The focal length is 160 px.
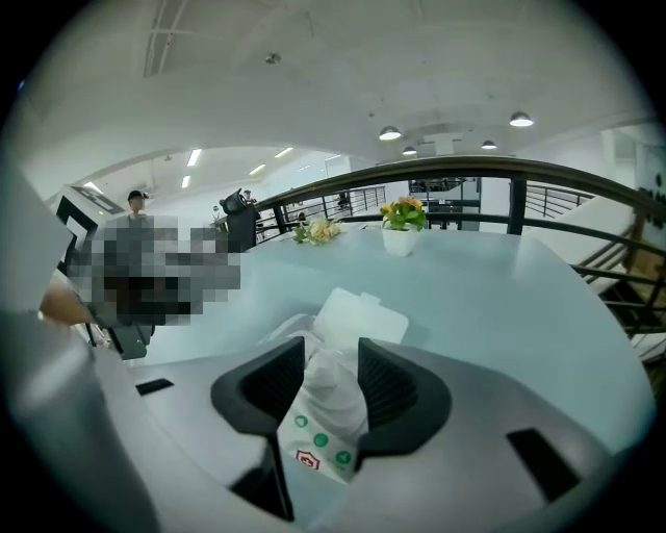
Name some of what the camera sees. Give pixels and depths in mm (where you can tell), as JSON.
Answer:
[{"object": "pack", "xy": [318, 450]}, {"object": "white wet wipe", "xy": [331, 391], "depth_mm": 94}]

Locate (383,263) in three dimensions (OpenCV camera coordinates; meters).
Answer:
(0.113, 0.002, 0.355)

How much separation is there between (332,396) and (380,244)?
0.44 meters

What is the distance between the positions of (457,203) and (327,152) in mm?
5675

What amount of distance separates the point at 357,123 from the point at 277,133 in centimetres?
258.2

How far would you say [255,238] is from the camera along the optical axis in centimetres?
111.8

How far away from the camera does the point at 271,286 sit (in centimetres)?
35.3

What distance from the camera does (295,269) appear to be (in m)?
0.42

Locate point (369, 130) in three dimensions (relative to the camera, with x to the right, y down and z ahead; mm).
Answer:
(1107, -4166, 4017)

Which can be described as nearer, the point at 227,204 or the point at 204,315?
the point at 204,315

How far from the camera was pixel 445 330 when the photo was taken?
0.16m

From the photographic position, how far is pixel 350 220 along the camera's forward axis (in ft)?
2.78

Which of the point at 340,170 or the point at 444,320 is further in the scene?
the point at 340,170

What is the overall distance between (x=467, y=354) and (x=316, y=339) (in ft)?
0.55

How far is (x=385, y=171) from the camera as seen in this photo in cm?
60.1

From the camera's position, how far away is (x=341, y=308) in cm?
16.3

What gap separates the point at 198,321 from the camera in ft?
0.87

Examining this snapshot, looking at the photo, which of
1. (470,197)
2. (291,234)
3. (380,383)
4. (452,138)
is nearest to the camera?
(380,383)
